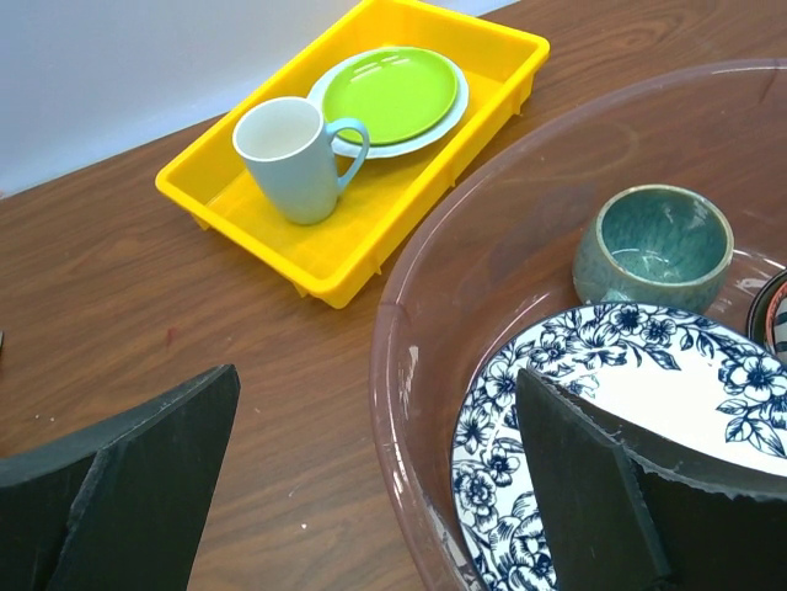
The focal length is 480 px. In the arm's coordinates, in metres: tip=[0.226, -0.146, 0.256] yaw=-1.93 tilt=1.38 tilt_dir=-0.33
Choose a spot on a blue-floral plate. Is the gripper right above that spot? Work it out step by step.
Blue-floral plate: pixel (673, 372)
Spot straight below the gripper: (412, 450)
Offset right in the picture ≈ 0.160 m
Offset up in the picture ≈ 0.059 m
Picture right, in the arm's axes = (cos(yaw), sin(yaw)) = (cos(-1.93), sin(-1.93)) = (-0.352, -0.936)
Picture up, in the arm's axes = (-sin(yaw), cos(yaw)) = (0.936, -0.352)
Move = offset right × picture right + offset up × picture up = 0.160 × (-0.352, -0.936) + 0.059 × (0.936, -0.352) = (-0.001, -0.171) m
Goal = tip + move = (0.226, -0.146) + (-0.001, -0.171) = (0.225, -0.317) m
Distance to move = √((-0.001)² + (-0.171)²) = 0.171 m
Lined up (within 0.02 m)? 0.171 ≥ 0.02, so no
